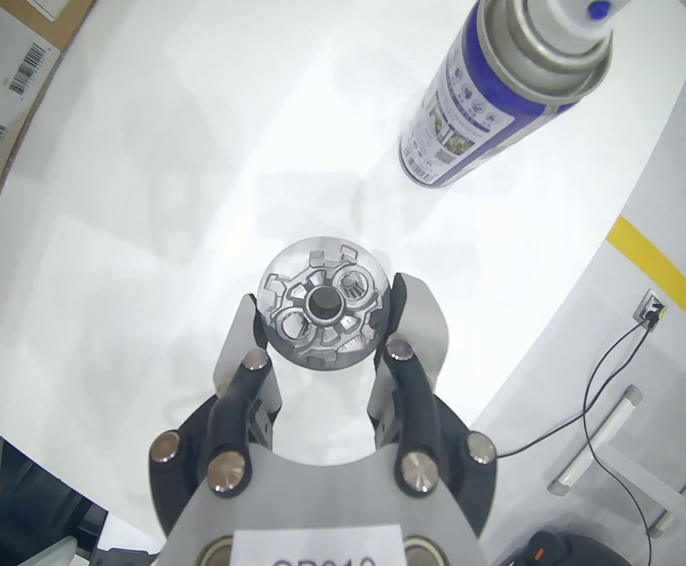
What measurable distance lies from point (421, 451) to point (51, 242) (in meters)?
0.252

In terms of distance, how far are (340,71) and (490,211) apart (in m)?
0.130

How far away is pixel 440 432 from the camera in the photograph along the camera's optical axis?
0.067m

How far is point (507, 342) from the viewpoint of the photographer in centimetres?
17.4

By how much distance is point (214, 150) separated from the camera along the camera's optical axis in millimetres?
159

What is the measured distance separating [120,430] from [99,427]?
17 millimetres

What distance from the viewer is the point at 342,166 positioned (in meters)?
0.160

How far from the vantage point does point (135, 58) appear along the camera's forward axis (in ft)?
0.499

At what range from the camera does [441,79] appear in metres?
0.088

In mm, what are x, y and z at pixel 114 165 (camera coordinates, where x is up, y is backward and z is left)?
(78, -161, 144)

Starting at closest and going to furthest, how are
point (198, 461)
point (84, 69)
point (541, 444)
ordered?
1. point (198, 461)
2. point (84, 69)
3. point (541, 444)

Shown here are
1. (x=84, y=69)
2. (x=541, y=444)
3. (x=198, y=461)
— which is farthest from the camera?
(x=541, y=444)

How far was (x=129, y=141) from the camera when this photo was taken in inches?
6.27

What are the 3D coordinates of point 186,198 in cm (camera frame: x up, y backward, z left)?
(5.5, -16.3, 9.5)

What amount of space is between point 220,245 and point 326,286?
3.97 inches

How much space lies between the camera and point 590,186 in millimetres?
159

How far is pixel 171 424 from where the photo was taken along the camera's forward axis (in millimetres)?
184

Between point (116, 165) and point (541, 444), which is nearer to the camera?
point (116, 165)

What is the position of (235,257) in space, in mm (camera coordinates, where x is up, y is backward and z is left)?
(17, -168, 65)

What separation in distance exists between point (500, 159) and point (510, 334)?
11.6cm

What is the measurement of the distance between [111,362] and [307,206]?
0.174m

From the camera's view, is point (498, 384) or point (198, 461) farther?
point (498, 384)

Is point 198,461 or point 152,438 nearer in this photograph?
point 198,461
